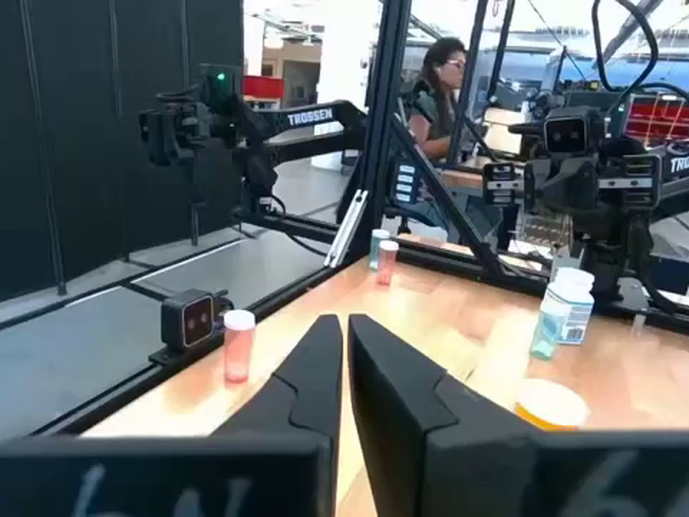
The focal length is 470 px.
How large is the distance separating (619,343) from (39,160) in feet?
8.719

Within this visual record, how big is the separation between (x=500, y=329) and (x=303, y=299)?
25.1 cm

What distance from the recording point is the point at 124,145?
9.093ft

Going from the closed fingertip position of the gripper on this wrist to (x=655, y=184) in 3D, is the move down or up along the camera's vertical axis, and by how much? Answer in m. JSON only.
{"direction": "up", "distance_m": 0.095}

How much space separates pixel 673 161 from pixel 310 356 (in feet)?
2.445

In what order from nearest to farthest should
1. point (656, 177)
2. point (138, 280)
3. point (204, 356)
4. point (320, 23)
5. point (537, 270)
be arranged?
point (204, 356) < point (656, 177) < point (537, 270) < point (138, 280) < point (320, 23)

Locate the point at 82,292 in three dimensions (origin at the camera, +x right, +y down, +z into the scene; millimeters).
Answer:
(-1590, 205, 2683)

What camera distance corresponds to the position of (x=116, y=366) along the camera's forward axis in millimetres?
2047

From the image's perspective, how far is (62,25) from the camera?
87.06 inches

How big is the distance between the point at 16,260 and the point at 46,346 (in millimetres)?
566

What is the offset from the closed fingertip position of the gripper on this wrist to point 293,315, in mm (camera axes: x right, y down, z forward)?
(-65, 51, 453)

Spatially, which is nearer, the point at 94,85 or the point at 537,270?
the point at 537,270

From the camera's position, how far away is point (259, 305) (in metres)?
0.569

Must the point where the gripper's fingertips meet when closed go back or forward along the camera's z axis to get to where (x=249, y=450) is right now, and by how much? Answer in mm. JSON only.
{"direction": "back", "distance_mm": 76}

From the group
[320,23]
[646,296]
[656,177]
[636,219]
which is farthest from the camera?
[320,23]

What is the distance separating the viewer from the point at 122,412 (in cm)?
35.6

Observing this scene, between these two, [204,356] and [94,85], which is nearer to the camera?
[204,356]

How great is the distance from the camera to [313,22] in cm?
418.3

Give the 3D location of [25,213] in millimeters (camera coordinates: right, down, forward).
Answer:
(-1689, -239, 2306)

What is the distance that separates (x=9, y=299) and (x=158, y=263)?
1.076m

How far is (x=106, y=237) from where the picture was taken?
2.870 m

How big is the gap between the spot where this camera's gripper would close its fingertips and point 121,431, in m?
0.305

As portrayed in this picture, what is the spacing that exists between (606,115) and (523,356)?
29.4 centimetres

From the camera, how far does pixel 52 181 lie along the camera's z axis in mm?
2393

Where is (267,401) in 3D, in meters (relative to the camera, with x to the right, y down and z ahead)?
(-0.011, 0.020, 0.064)

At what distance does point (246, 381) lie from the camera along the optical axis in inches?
16.55
